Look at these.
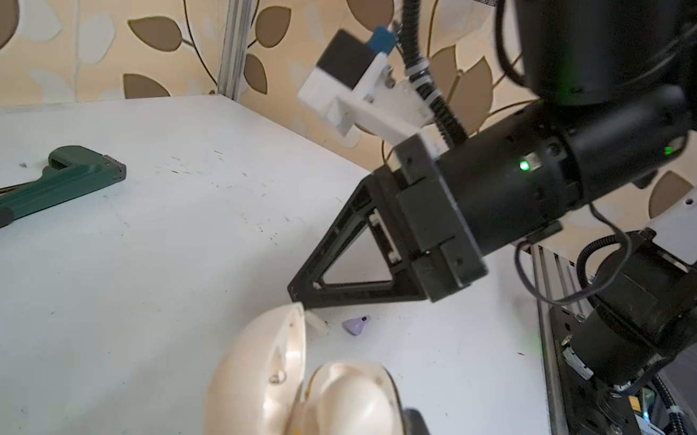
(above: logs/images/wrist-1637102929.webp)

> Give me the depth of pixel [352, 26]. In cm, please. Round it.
70 cm
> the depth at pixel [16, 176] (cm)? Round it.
36 cm
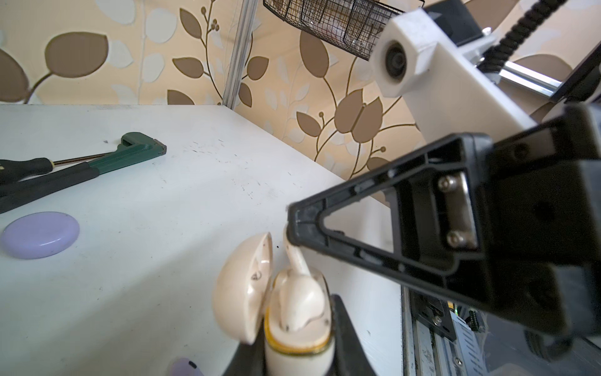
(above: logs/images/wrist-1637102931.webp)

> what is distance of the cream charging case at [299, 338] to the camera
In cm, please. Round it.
6 cm
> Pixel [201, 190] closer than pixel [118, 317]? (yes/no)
no
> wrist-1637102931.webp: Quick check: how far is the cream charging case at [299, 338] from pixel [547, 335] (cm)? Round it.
7 cm
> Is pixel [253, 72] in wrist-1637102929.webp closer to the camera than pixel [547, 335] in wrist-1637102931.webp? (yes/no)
no
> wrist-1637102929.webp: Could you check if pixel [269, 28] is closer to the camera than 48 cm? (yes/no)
no
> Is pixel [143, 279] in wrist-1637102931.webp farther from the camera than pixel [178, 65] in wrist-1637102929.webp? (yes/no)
no
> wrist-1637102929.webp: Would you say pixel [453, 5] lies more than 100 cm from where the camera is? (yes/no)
no
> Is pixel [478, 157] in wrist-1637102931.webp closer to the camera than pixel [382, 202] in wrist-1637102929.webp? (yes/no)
yes
